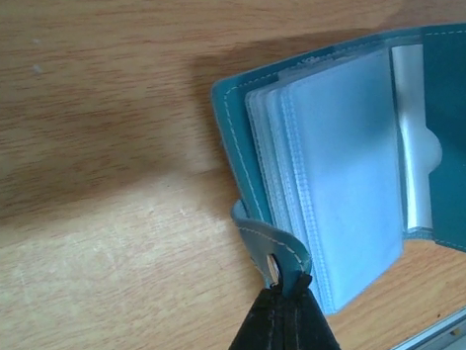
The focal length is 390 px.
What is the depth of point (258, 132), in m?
0.124
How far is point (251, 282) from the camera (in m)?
0.163
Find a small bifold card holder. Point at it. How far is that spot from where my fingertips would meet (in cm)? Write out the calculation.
Where the fingertips would meet: pixel (284, 309), depth ≈ 9.5 cm
Small bifold card holder: pixel (365, 144), depth ≈ 14.9 cm
Forward = object depth - fingertip depth = 14.9 - 9.5 = 5.4 cm
Right of the fingertips ≈ 3.1 cm
Down from the fingertips ≈ -4.4 cm
Total distance = sqrt(forward^2 + right^2 + down^2) = sqrt(5.4^2 + 3.1^2 + (-4.4)^2) = 7.6 cm
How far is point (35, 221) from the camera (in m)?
0.117
